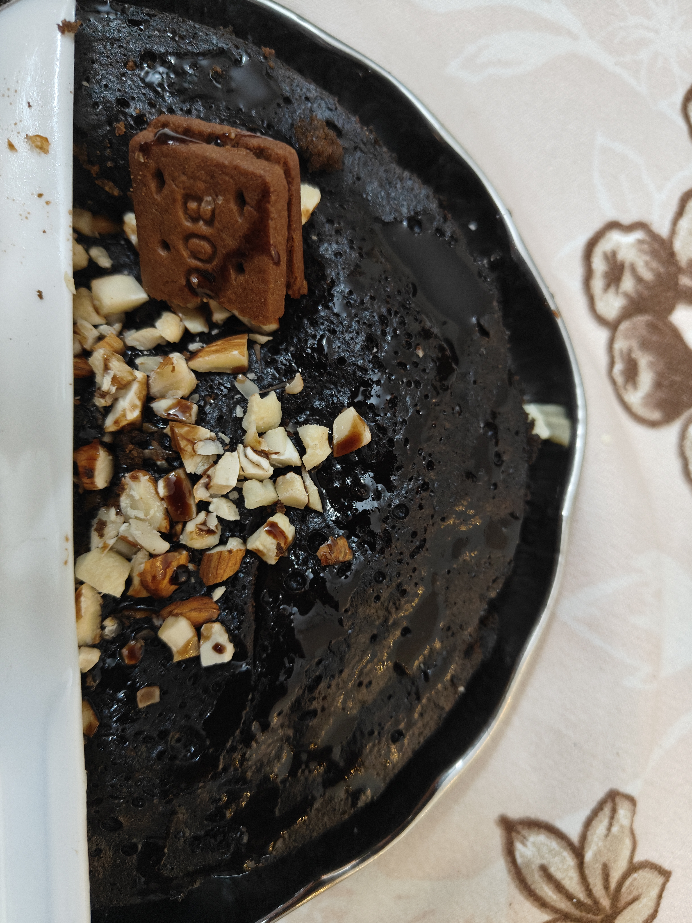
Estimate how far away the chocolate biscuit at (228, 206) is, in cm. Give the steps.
Edges: (231, 126), (231, 311)
Real size ≈ 4.1 cm
Apparent size = 311 - 126 = 185 px
Focal length ≈ 640 px
Depth = focal length * real size / apparent size = 640 * 4.1 / 185 = 14.2 cm
